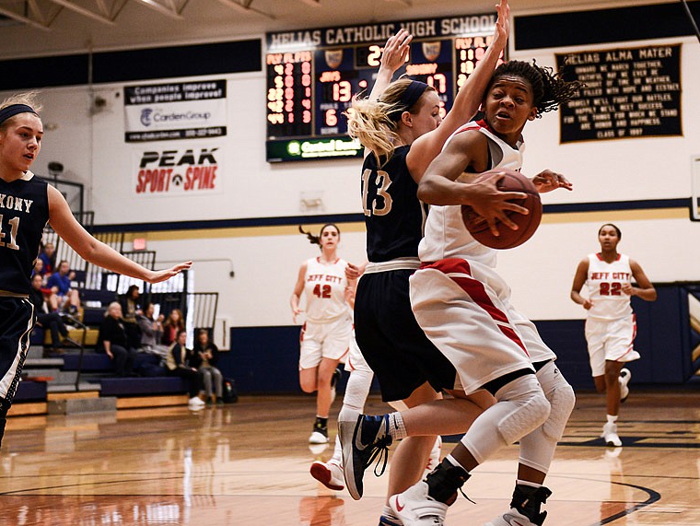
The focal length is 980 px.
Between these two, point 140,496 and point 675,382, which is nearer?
point 140,496

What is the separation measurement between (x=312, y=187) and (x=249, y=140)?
1.57 metres

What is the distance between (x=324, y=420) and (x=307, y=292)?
1357 mm

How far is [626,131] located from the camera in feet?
53.4

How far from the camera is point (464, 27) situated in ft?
54.9

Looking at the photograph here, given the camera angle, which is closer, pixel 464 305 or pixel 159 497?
pixel 464 305

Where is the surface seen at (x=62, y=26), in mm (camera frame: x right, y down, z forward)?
(-5766, -4742, 19653)

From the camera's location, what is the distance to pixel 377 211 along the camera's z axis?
388cm

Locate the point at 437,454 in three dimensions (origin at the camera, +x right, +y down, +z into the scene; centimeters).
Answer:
(46, 100, 512)

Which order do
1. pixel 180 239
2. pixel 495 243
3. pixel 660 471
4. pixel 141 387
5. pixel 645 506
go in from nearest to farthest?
pixel 495 243
pixel 645 506
pixel 660 471
pixel 141 387
pixel 180 239

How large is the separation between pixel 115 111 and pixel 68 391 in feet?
23.4

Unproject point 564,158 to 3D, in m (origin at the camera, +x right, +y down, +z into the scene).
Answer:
(3.64, -1.77, 16.68)

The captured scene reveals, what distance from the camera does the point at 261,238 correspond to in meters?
18.3

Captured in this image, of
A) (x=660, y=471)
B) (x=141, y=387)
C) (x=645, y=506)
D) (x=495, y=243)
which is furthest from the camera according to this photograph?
(x=141, y=387)

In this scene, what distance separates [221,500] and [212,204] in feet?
44.8

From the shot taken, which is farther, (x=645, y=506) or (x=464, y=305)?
(x=645, y=506)

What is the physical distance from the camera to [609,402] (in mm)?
8172

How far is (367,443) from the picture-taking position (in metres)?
3.64

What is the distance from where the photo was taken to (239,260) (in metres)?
18.3

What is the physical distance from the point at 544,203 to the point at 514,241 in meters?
14.0

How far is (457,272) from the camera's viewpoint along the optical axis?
3.45 metres

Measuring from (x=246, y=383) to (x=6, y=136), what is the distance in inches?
570

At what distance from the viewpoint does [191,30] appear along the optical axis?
18807 mm
